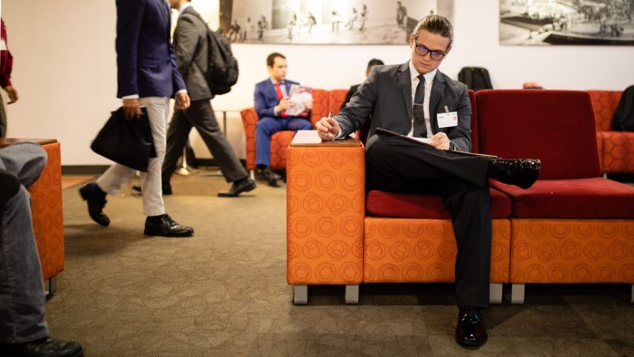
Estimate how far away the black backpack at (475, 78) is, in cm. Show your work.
Opposite edges: (457, 78), (490, 78)
True size ≈ 34.8 cm
Size in the image = 490 − 457 = 33 px
Focal length ≈ 580 px
Depth = focal length × true size ÷ size in the image = 580 × 34.8 ÷ 33 = 611.6 cm
